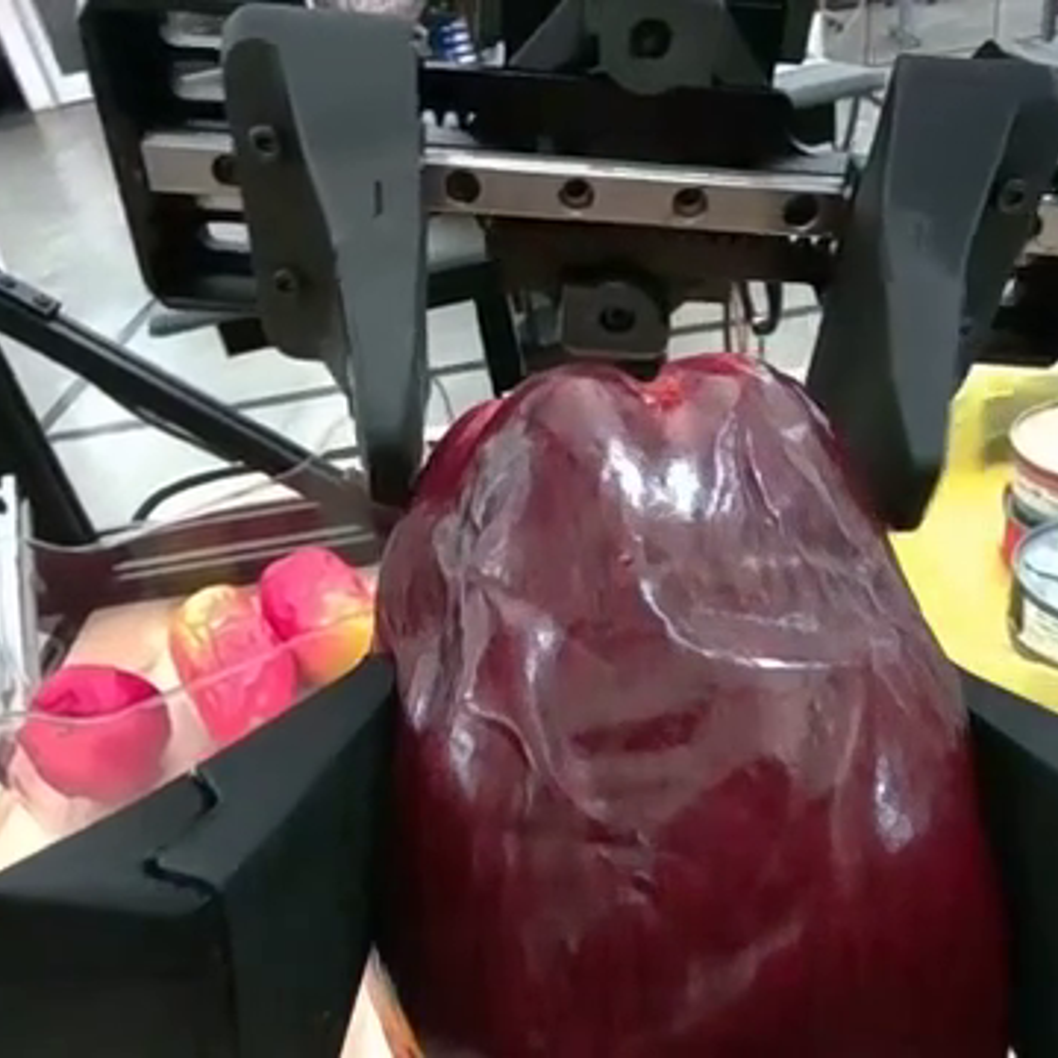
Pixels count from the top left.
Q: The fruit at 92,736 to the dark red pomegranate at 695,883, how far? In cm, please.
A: 42.3
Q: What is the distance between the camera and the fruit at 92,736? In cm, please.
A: 42.9
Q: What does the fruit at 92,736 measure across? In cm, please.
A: 6.0
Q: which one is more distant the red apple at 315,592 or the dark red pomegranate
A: red apple
